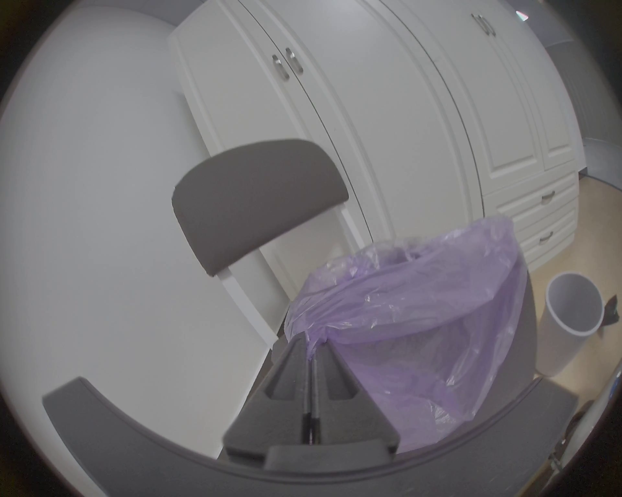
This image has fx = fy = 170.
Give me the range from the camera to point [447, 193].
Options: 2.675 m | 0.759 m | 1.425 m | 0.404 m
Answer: 0.404 m
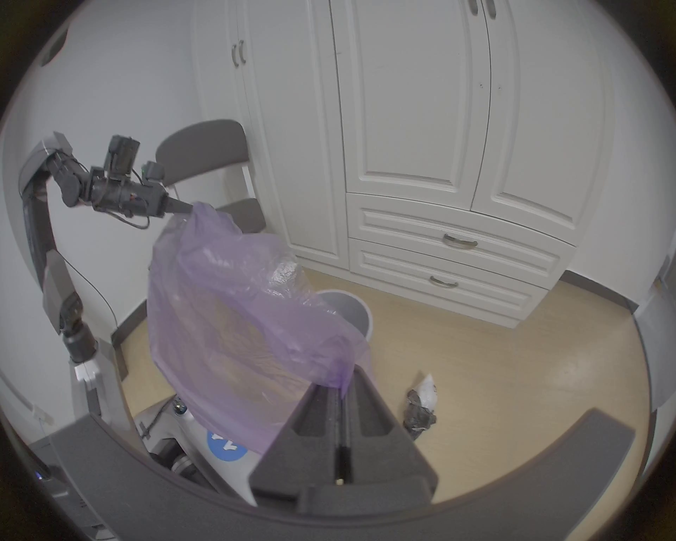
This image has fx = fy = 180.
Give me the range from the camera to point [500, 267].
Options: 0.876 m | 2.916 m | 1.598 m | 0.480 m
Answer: 0.480 m
